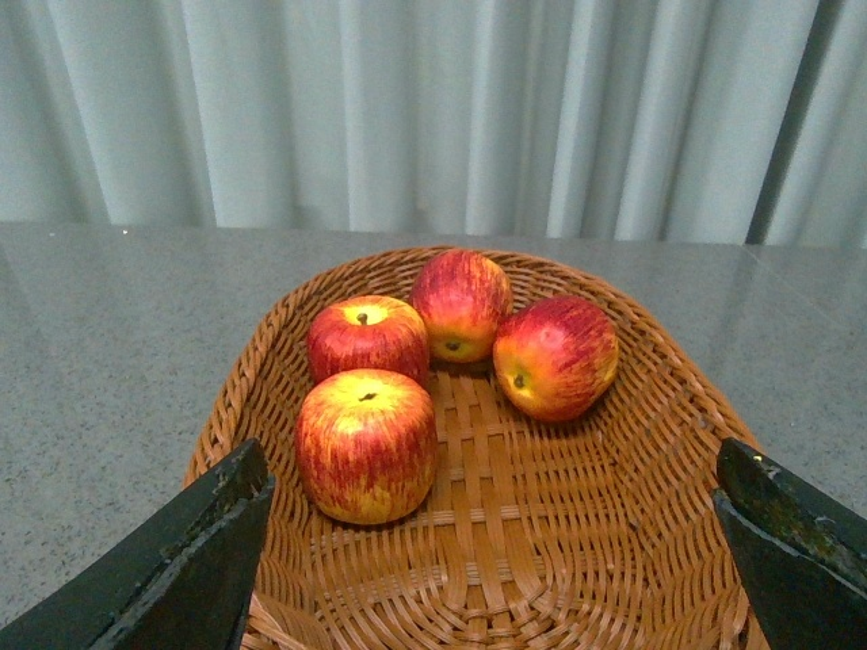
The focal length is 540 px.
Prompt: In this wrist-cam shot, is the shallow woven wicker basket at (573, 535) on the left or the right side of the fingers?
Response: right

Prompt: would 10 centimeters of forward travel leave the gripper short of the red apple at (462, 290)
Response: yep

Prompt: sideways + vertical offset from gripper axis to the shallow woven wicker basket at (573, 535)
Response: right 5.8 centimeters and down 14.2 centimeters

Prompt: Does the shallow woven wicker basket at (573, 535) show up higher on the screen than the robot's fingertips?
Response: nope

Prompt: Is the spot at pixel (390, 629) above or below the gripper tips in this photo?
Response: below

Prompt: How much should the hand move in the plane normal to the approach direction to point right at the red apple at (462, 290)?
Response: right 1.0 centimeters and down 7.9 centimeters

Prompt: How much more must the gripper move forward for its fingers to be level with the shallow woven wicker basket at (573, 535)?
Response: 9.6 centimeters

